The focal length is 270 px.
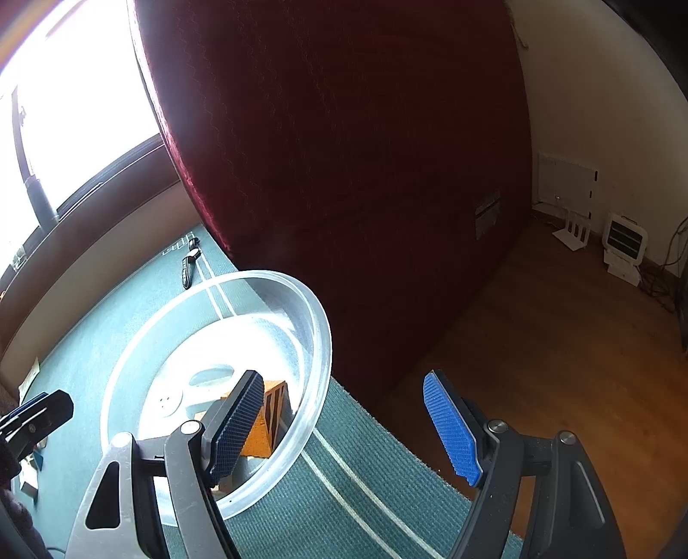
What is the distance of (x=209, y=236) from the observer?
1.486 feet

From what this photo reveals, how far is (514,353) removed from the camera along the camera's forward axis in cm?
83.3

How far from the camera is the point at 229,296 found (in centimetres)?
27.9

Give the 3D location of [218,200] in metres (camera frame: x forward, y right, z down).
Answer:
(0.377, -0.210, -0.169)

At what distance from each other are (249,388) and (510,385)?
93.0 centimetres

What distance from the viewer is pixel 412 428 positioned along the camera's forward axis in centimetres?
76.1

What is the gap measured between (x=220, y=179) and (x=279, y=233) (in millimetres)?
149

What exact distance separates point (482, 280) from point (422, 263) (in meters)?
0.506

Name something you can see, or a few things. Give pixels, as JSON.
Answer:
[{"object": "wooden floor", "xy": [581, 344]}]

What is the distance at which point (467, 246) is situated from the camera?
881 millimetres

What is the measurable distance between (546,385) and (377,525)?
93.9 centimetres

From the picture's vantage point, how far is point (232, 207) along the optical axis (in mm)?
394

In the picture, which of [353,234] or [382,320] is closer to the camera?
[353,234]

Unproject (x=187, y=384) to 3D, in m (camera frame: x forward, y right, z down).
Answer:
(0.199, -0.142, 0.074)

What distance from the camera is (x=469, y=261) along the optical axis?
0.925m

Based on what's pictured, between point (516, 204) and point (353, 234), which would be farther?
point (516, 204)

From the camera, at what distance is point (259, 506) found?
0.117 meters

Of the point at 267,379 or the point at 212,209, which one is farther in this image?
the point at 212,209
